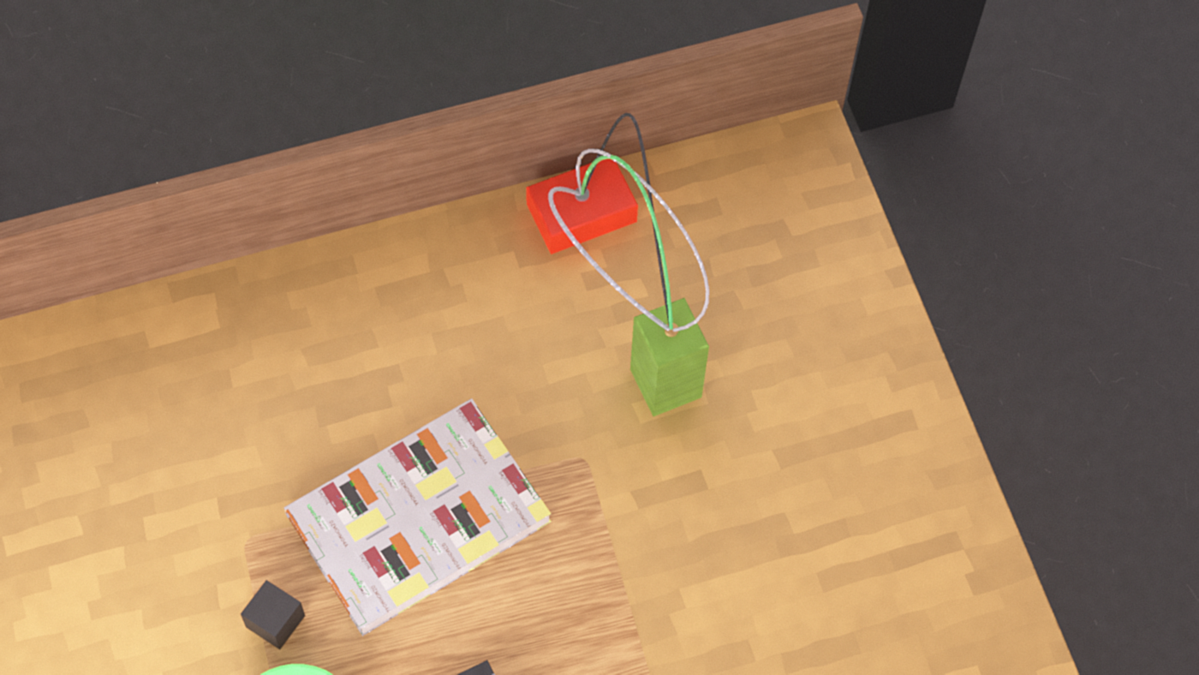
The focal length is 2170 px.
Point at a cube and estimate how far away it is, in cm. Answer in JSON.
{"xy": [272, 614], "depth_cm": 230.3}
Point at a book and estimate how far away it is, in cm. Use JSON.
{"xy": [417, 516], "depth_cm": 237.6}
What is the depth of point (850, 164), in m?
2.609
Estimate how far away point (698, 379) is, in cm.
241.7
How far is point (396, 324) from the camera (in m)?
2.506
